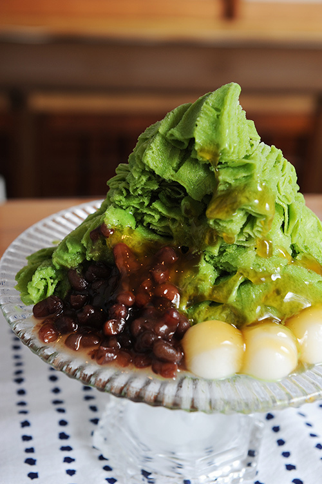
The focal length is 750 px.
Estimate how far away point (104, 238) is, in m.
0.360
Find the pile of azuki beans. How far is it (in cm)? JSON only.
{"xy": [121, 312], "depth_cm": 33.5}
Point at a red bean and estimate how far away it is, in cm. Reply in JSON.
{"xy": [166, 352], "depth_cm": 32.1}
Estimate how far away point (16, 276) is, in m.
0.385
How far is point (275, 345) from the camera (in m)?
0.324
